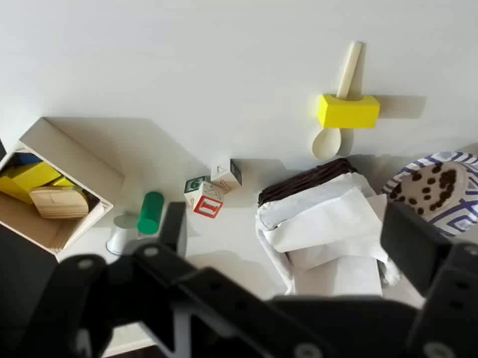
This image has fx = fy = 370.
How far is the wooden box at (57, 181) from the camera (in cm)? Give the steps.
Real size ≈ 14.4 cm
Edge pixels: (18, 234), (83, 147)
Size in the image = sqrt((83 - 18)^2 + (234 - 147)^2) = 109 px
Distance = focal length * real size / size in the image = 370 * 14.4 / 109 = 48.9 cm
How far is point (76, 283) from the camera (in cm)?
9.9
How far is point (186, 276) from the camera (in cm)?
9.6
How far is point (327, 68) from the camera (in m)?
0.42
